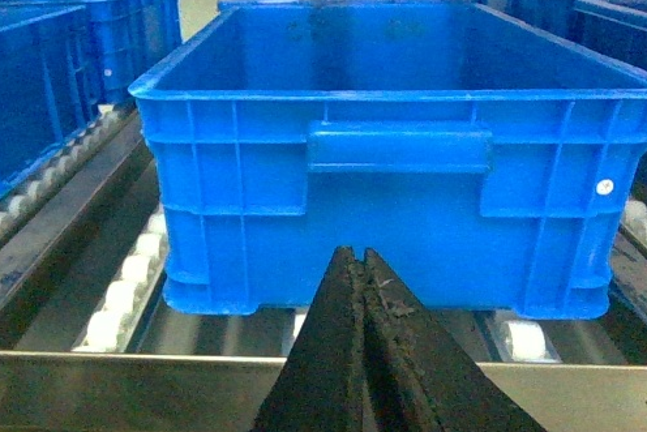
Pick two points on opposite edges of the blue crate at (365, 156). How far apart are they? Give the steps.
Physical span ~ 29.4 cm
Opposite edges: (154, 153), (638, 160)
Span in pixels = sqrt((638 - 154)**2 + (160 - 153)**2) = 484 px
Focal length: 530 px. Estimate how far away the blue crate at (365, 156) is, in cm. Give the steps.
Distance from the camera = focal length * physical span / span in pixels = 530 * 29.4 / 484 = 32.2 cm
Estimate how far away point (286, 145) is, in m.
0.31
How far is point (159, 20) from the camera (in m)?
1.01
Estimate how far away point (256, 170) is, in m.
0.32
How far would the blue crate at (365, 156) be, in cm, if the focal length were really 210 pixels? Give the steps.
Distance from the camera = focal length * physical span / span in pixels = 210 * 29.4 / 484 = 12.8 cm
